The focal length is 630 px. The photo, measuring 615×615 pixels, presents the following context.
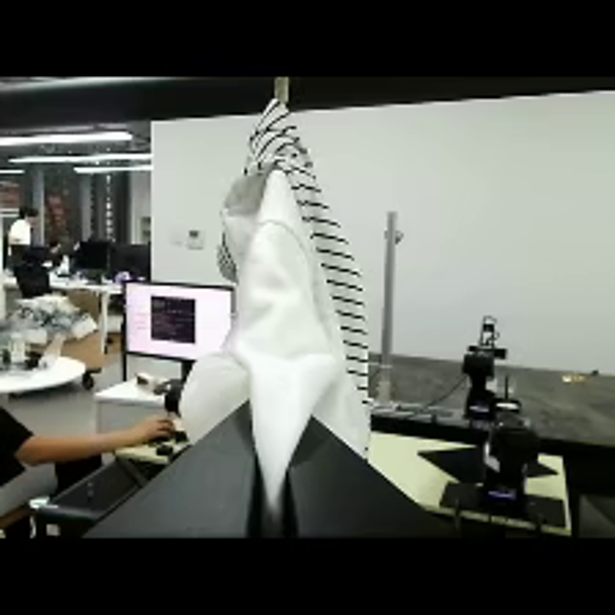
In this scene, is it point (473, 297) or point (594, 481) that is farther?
point (473, 297)

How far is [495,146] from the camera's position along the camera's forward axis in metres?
4.015

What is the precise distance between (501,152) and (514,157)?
9.1 cm

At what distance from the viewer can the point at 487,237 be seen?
4102 millimetres

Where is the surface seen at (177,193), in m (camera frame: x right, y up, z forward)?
(-0.698, 1.150, 4.903)

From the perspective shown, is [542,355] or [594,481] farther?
[542,355]

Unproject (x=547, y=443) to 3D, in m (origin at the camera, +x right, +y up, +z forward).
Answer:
(1.261, -0.460, 2.833)

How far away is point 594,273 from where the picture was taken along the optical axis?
4000 mm

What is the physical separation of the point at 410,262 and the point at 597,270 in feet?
3.771

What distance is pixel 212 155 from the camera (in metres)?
4.795

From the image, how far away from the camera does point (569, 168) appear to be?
3928 mm

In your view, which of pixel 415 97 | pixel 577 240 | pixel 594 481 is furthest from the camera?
pixel 577 240

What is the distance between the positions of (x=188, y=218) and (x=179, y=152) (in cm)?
50.5

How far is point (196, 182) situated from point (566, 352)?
9.561ft

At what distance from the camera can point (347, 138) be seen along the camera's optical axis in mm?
4259

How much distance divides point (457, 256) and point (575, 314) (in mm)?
830

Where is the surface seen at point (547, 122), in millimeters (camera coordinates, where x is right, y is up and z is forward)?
(1737, 1355, 3913)

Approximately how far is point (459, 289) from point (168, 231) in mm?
2255

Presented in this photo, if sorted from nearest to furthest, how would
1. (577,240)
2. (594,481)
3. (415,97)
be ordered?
(415,97) → (594,481) → (577,240)

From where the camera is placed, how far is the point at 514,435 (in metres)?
1.521

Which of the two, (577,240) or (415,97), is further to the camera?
(577,240)

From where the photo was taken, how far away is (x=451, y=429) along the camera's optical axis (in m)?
2.743

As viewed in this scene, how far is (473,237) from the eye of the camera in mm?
4123
